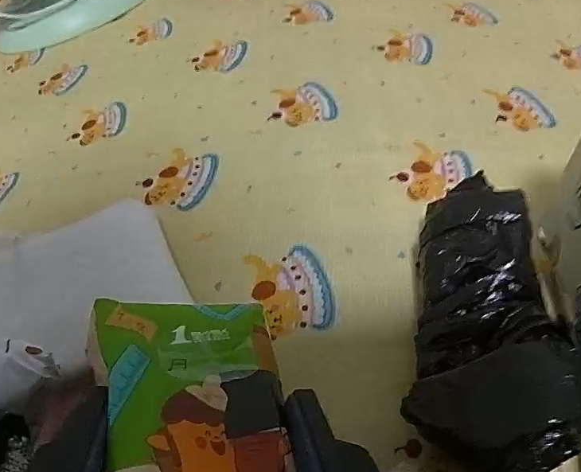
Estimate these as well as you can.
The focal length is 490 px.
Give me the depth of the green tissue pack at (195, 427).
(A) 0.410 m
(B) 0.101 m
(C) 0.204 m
B
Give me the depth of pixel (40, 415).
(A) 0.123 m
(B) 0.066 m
A
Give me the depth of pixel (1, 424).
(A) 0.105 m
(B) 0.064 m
A
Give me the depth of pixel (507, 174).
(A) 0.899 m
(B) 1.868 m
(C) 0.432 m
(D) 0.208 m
D
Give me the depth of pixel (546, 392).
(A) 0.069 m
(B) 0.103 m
B
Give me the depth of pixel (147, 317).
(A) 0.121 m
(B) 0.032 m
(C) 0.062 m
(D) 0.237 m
A
